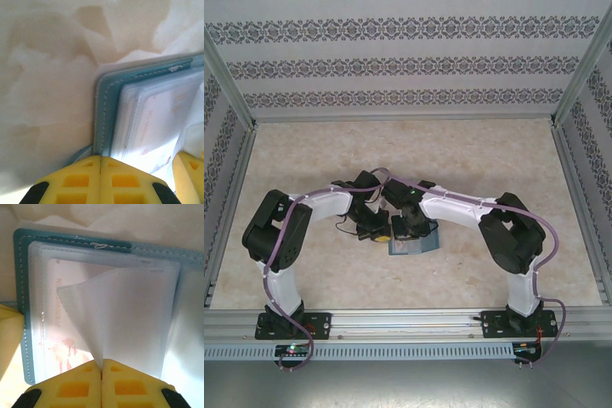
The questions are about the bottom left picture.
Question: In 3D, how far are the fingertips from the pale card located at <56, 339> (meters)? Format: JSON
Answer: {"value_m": 0.035}

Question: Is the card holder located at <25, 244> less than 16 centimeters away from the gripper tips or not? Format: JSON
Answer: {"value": true}

